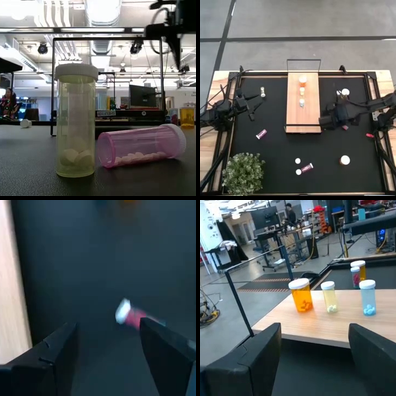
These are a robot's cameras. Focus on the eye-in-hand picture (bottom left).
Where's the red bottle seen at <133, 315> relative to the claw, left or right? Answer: right
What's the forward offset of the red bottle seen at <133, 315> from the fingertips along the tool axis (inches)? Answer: 5.0
